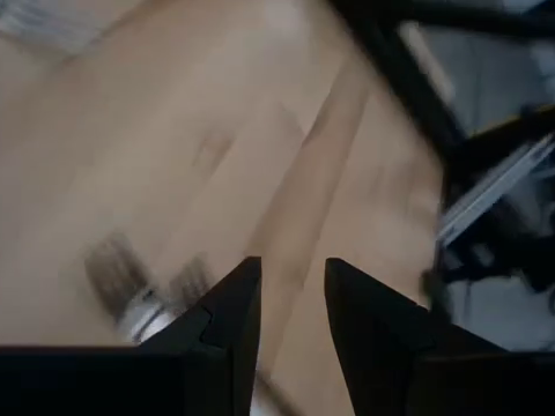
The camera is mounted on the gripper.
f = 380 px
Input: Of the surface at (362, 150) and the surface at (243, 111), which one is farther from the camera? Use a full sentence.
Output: Between the surface at (243, 111) and the surface at (362, 150), the object deeper in the scene is the surface at (362, 150).
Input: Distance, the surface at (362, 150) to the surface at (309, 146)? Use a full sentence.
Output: Going straight from the surface at (362, 150) to the surface at (309, 146) covers 76 millimeters.
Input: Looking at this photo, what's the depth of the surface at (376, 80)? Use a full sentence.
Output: The camera is separated from the surface at (376, 80) by 407 millimeters.
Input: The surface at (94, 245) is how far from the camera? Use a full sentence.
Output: By my estimate, the surface at (94, 245) is 164 millimeters from the camera.
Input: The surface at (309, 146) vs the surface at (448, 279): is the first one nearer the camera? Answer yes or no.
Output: yes
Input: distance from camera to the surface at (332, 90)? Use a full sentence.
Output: The depth of the surface at (332, 90) is 339 millimeters.
